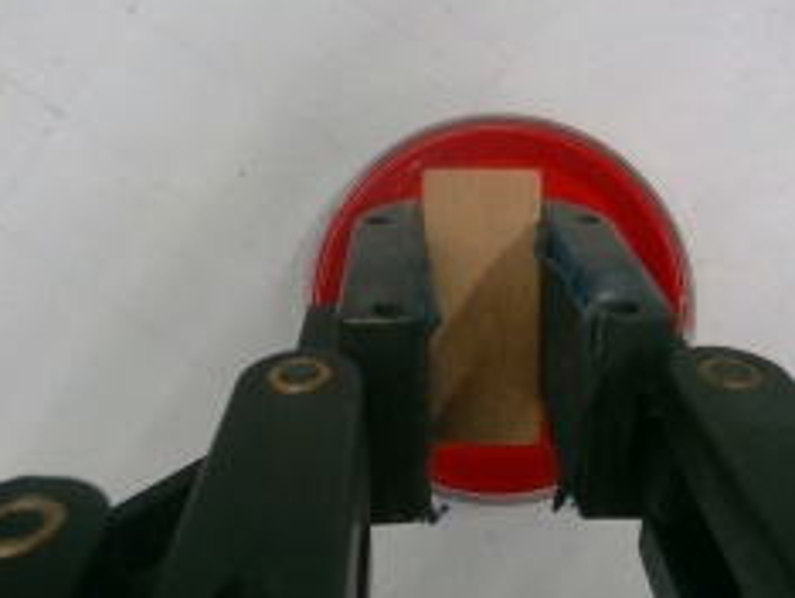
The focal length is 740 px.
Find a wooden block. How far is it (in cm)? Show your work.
Pixel: (480, 202)
Endpoints: (480, 171), (480, 440)
Size in pixels = 440 - 171 = 269 px
Actual size: about 3.8 cm
Distance = focal length * actual size / size in pixels = 740 * 3.8 / 269 = 10.5 cm
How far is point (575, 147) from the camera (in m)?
0.15
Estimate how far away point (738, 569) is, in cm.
6.2
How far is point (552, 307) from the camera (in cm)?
9.7
